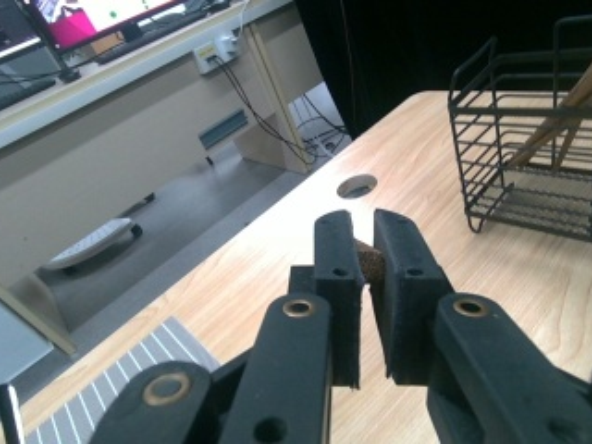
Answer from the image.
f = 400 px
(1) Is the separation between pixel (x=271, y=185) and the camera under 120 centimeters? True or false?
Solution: false
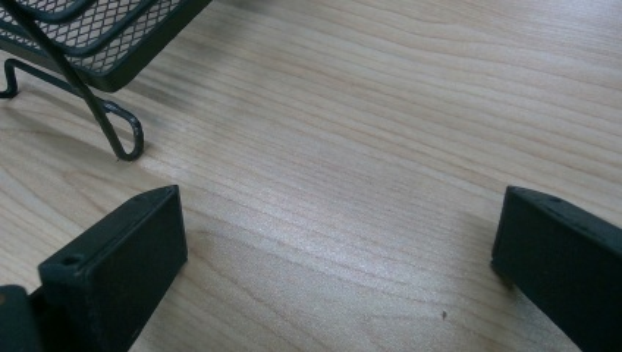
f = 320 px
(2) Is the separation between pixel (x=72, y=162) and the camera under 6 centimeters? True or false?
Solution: false
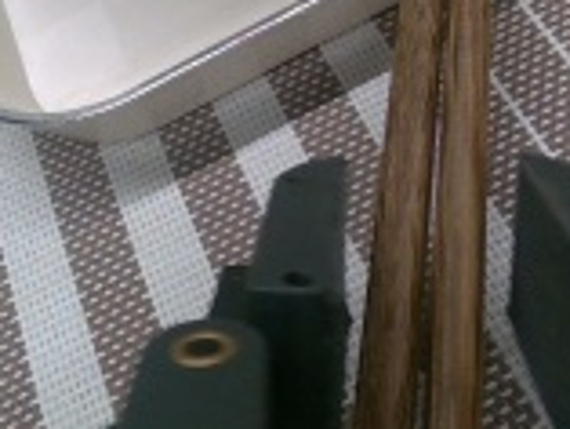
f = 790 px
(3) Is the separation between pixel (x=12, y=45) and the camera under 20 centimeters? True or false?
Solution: true
